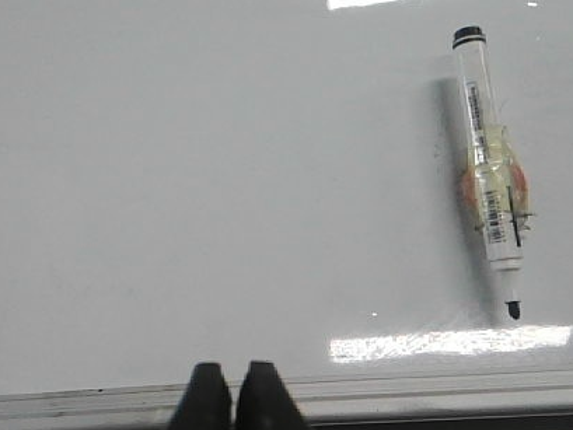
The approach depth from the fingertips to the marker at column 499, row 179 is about 0.196 meters.
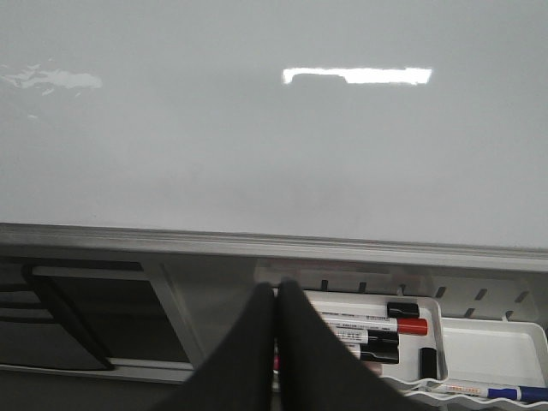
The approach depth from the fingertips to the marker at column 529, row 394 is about 0.202 meters.
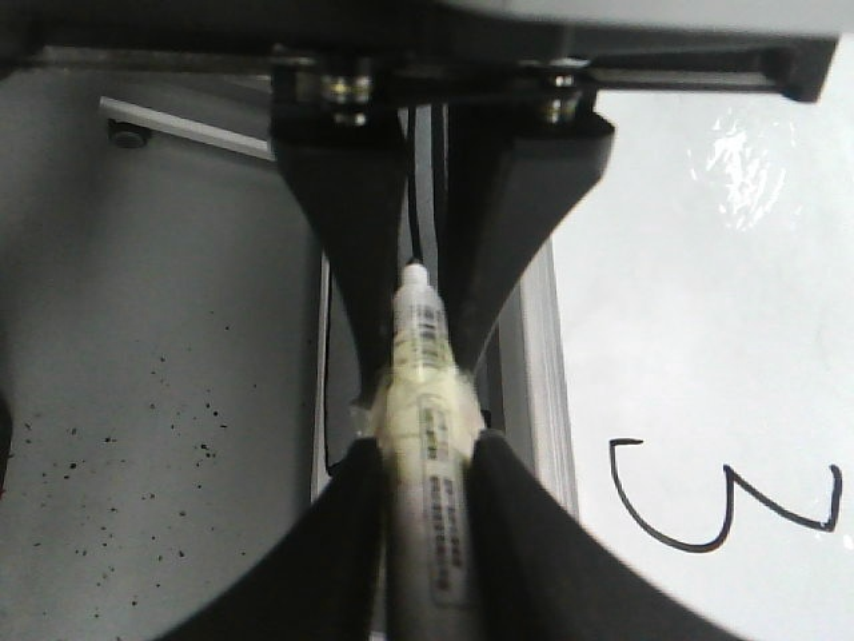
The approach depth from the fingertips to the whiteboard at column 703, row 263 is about 0.201 meters.
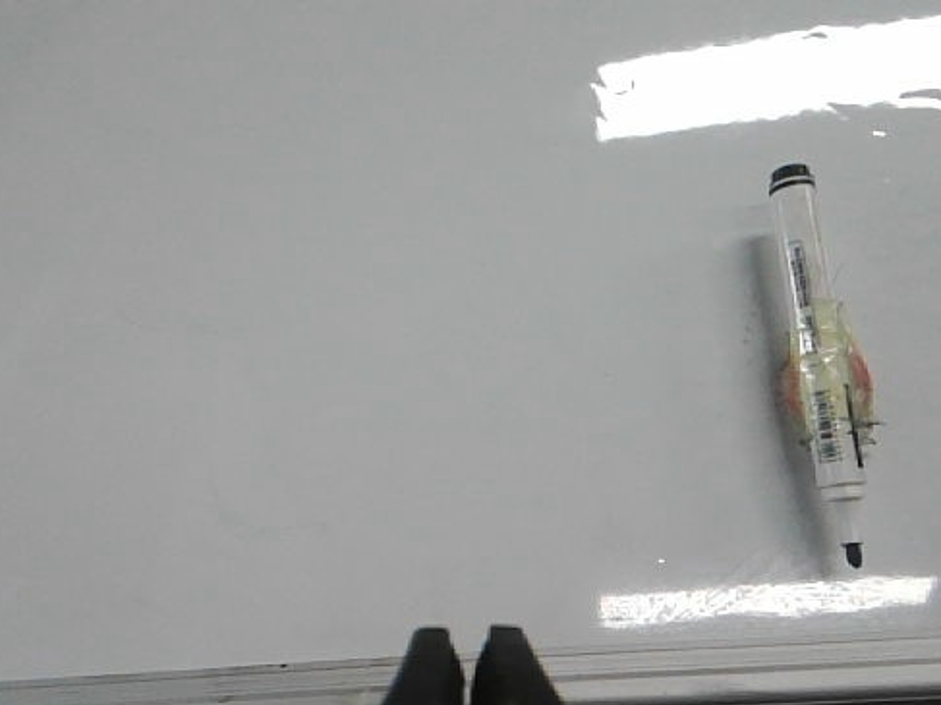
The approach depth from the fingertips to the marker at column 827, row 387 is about 0.194 meters.
